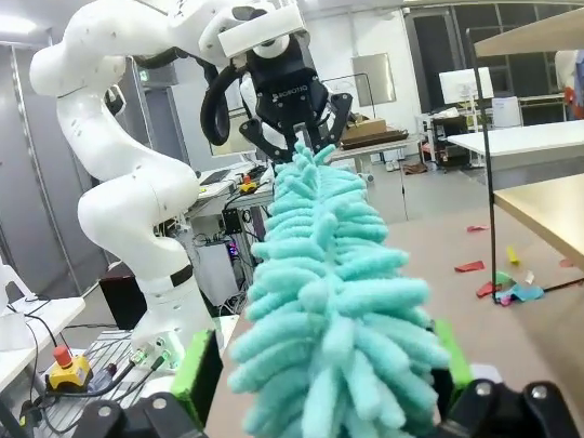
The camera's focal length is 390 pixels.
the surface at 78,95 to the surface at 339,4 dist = 5357 mm
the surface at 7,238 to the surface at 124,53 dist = 3193 mm
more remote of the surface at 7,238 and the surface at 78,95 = the surface at 7,238
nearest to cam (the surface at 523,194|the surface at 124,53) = the surface at 523,194
